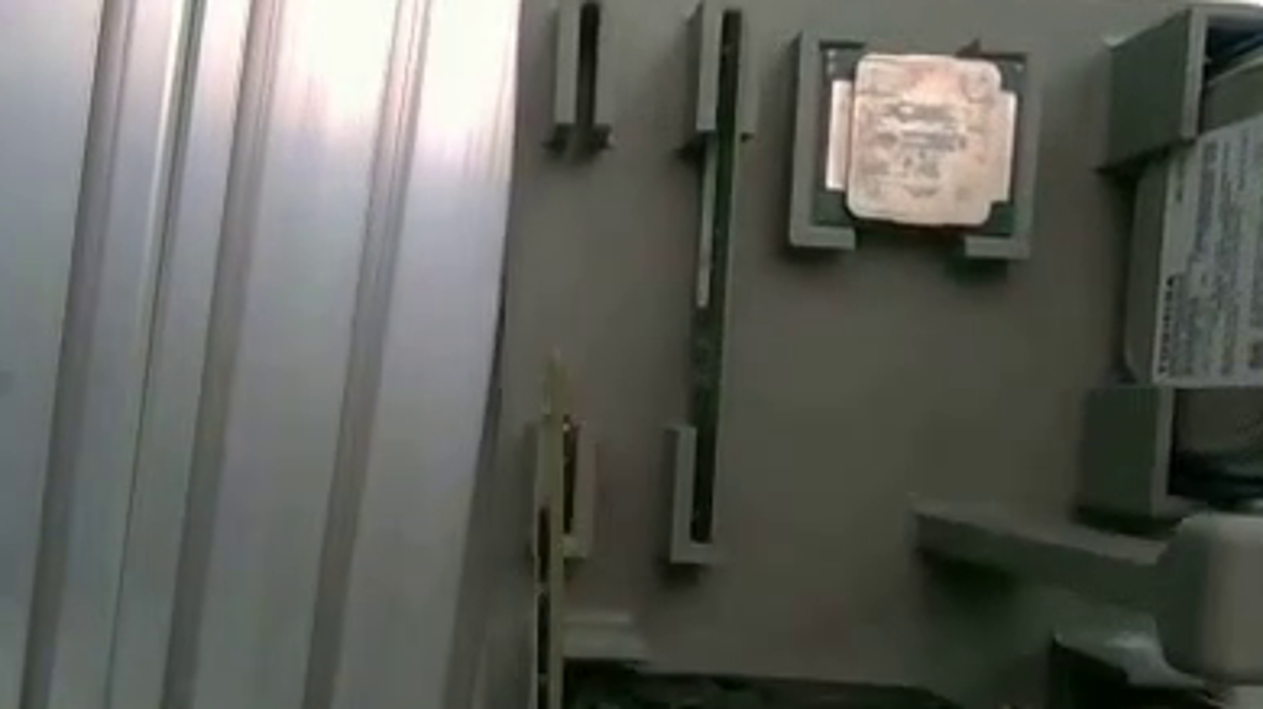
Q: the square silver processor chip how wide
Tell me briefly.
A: A gripper closing on the square silver processor chip needs an opening of about 48mm.
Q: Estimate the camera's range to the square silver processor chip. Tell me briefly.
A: The camera sees the square silver processor chip at a depth of 333mm.
